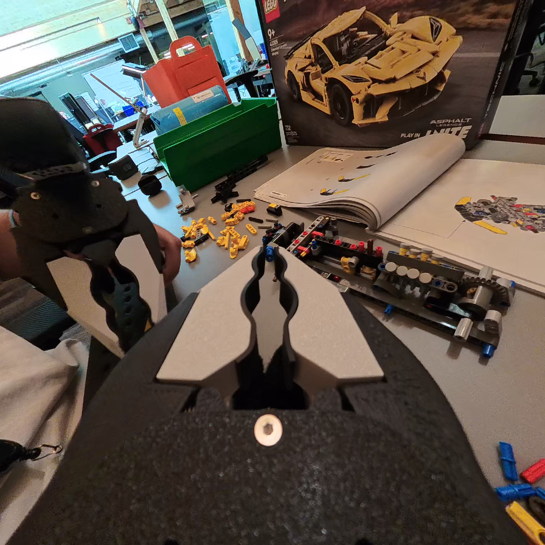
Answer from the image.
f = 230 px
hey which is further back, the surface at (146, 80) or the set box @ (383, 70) The surface at (146, 80)
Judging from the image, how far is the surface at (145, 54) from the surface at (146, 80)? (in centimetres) ~538.1 cm
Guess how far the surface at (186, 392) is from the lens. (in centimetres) ~6.1 cm
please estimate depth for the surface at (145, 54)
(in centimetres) ~486.3 cm
